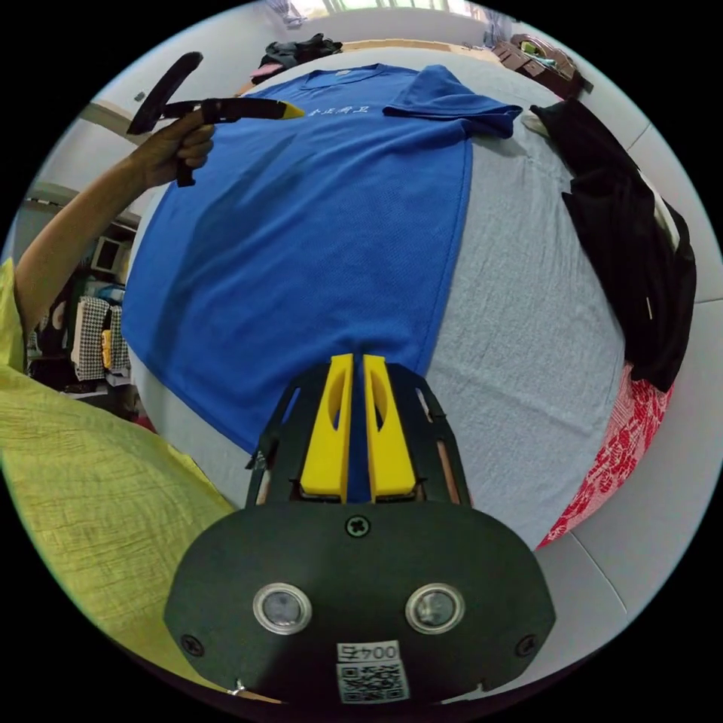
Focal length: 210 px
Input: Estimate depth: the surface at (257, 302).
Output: About 0.201 m.
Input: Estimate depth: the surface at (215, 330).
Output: About 0.213 m.
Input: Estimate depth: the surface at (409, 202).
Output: About 0.167 m.
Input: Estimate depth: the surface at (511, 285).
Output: About 0.156 m.
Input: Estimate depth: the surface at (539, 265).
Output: About 0.148 m.
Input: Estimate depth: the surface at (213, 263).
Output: About 0.213 m.
